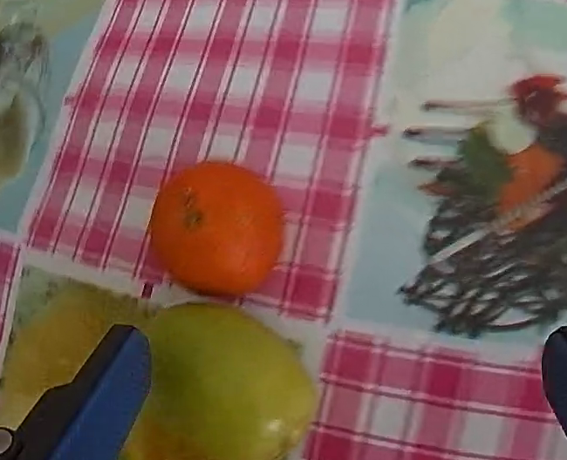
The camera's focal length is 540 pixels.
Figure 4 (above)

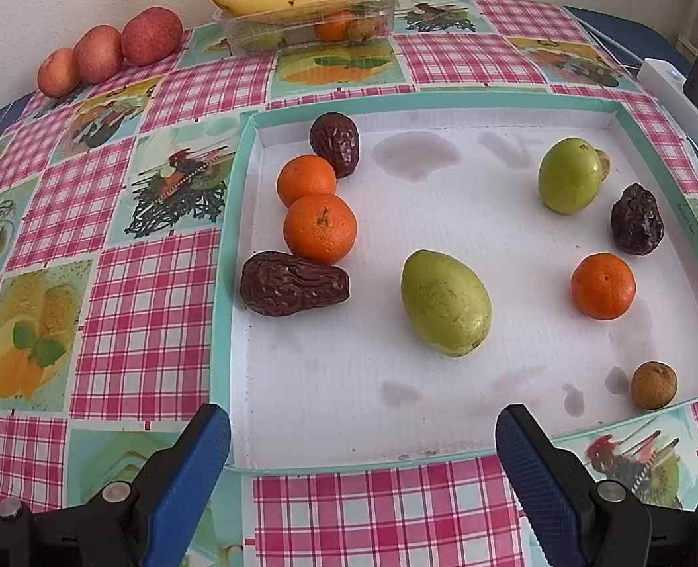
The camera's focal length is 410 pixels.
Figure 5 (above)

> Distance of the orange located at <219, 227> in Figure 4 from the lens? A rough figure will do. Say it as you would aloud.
Fourteen centimetres
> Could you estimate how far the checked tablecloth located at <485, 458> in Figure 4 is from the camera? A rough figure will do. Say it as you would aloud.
Thirteen centimetres
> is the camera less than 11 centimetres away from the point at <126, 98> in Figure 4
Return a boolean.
False
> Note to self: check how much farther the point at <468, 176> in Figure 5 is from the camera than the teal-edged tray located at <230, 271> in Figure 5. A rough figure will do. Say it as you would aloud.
Four centimetres
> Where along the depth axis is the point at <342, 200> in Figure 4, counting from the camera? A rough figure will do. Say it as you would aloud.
Sixteen centimetres
